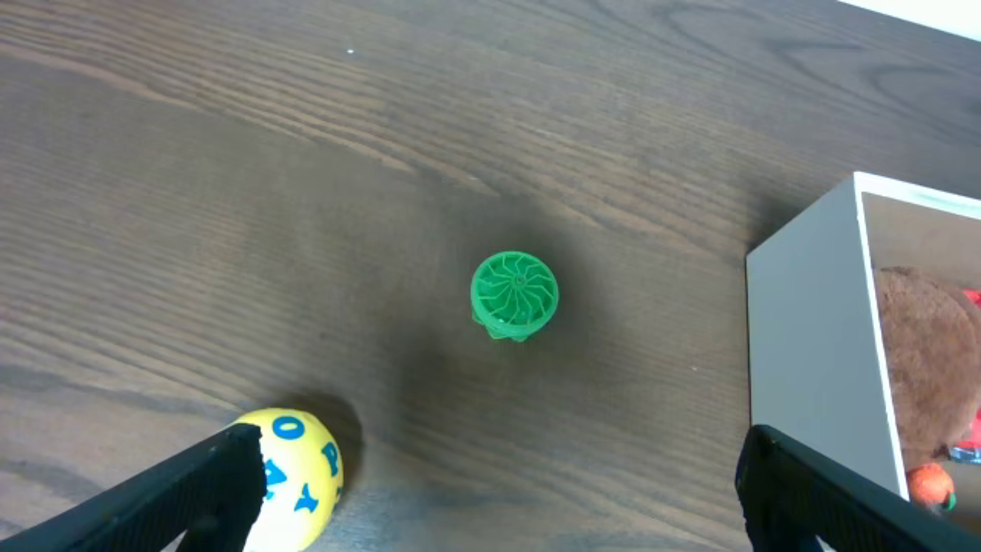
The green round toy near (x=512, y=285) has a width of 5.1 centimetres.
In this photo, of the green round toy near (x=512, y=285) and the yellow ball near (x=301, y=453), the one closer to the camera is the yellow ball.
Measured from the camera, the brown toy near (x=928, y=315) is 25.1 centimetres away.
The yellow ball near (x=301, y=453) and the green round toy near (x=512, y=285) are 14.1 centimetres apart.
